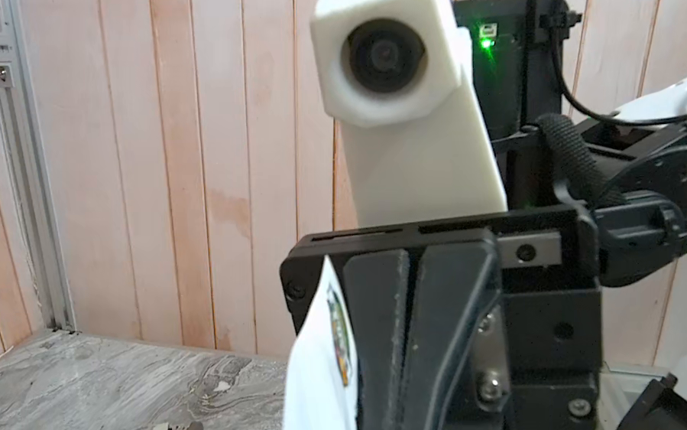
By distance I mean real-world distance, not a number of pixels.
Query: What's the spatial distance between the spot at (587, 240) and the spot at (110, 347)?
Result: Roughly 67.1 centimetres.
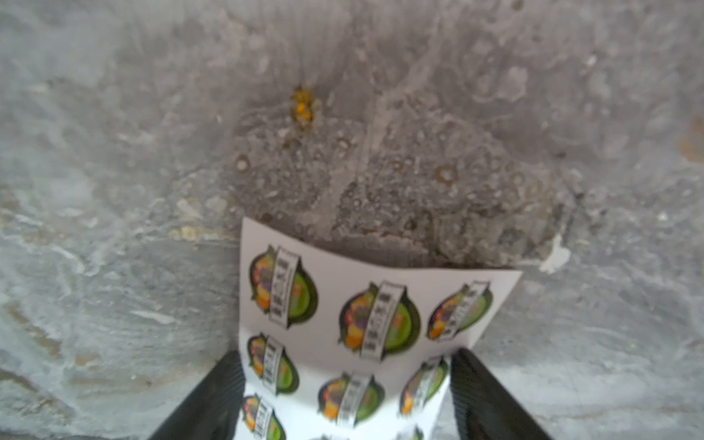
Query: What's the spatial distance between the spot at (433, 192) and the sticker sheet at (374, 306)?
Result: Roughly 3.0 centimetres.
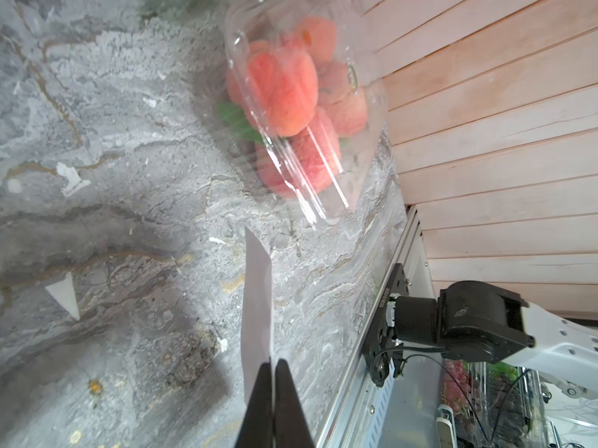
Query: What's the spatial distance between the spot at (197, 351) and the spot at (572, 285)?
Result: Roughly 73.3 centimetres.
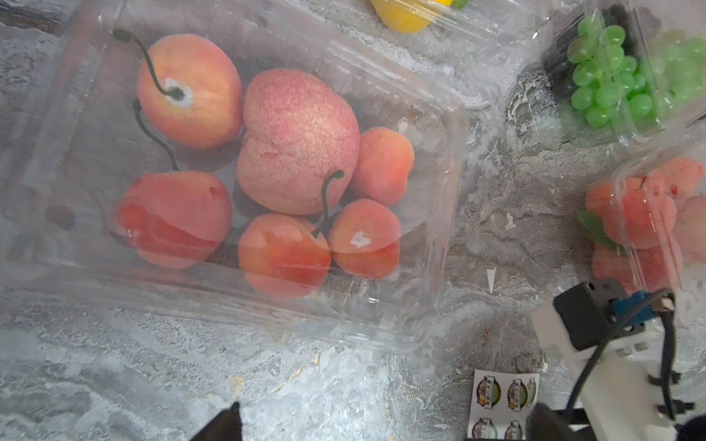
Query: What's the spatial distance between the spot at (155, 120) and the spot at (496, 32)?
Result: Roughly 26.6 centimetres.
